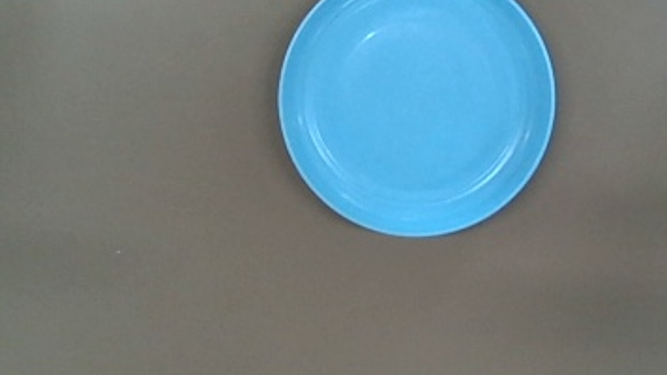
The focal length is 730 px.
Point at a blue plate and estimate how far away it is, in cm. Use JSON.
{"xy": [416, 96], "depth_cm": 53.8}
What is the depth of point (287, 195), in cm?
55.9
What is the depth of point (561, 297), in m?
0.567
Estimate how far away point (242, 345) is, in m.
0.581
